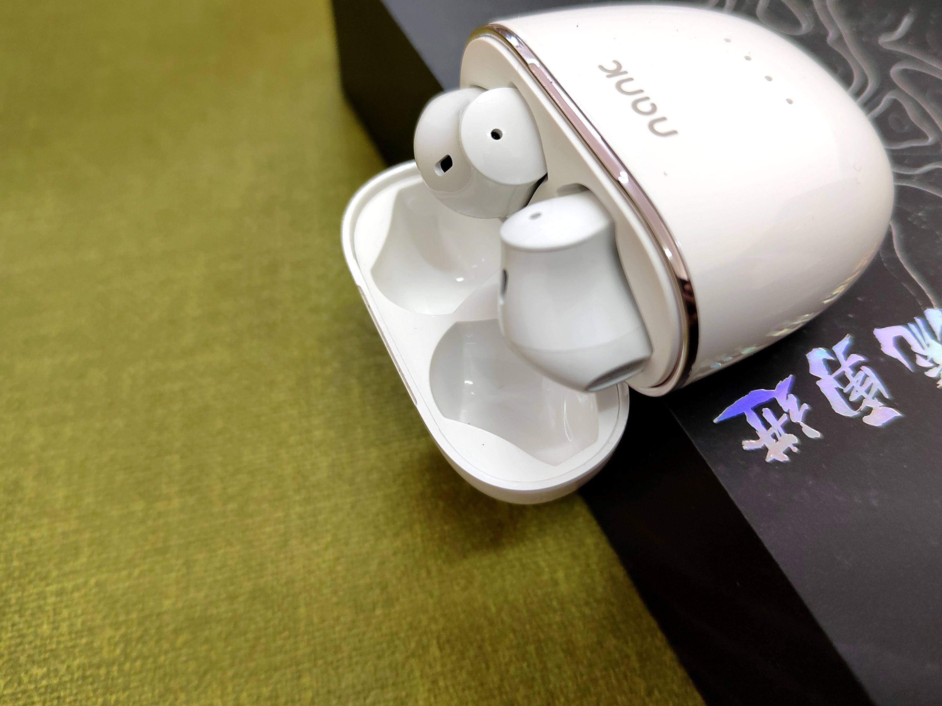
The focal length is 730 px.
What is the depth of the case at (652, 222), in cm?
9.7
